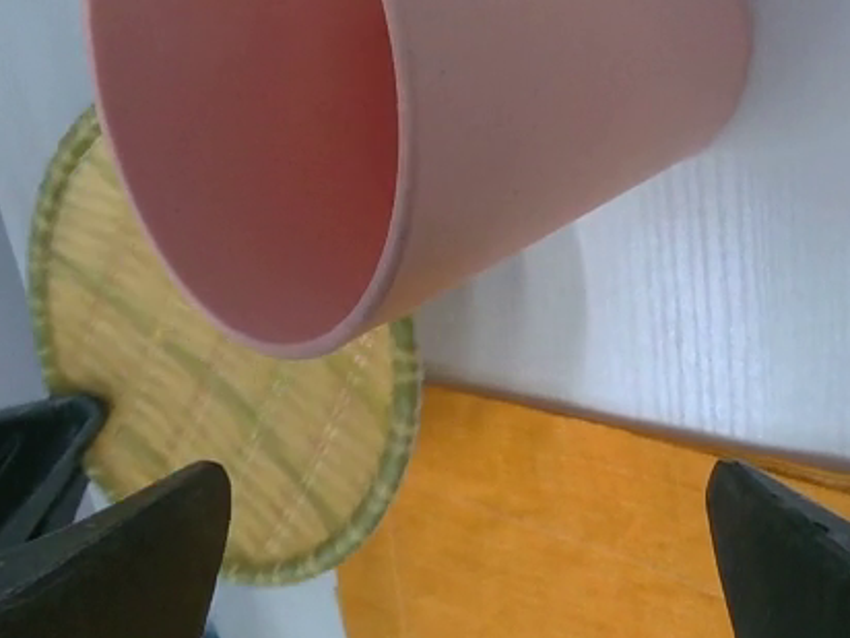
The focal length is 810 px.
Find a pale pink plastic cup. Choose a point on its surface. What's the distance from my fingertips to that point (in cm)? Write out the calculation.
Where the fingertips would meet: at (466, 472), depth ≈ 14.9 cm
Pale pink plastic cup: at (374, 71), depth ≈ 18.6 cm
Ahead = object depth - fingertip depth = 18.6 - 14.9 = 3.7 cm
Right of the fingertips ≈ -2.2 cm
Down from the fingertips ≈ -8.7 cm
Distance = sqrt(ahead^2 + right^2 + down^2) = sqrt(3.7^2 + (-2.2)^2 + (-8.7)^2) = 9.7 cm
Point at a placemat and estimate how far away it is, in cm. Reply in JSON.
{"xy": [310, 436], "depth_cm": 26.2}
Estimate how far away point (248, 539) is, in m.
0.29
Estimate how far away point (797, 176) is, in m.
0.20
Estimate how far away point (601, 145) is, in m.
0.14
